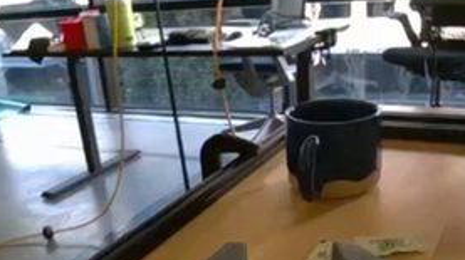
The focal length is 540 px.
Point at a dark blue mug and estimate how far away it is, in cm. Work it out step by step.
Location: (334, 124)
Opposite edges: (287, 151), (379, 148)
Span in pixels = √((379 - 287)² + (151 - 148)²) = 92 px
Physical span ≈ 10.0 cm
Distance from the camera = focal length × physical span / span in pixels = 540 × 10.0 / 92 = 58.7 cm
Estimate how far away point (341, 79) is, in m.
3.364
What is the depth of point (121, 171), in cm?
325.5
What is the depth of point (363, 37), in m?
3.234
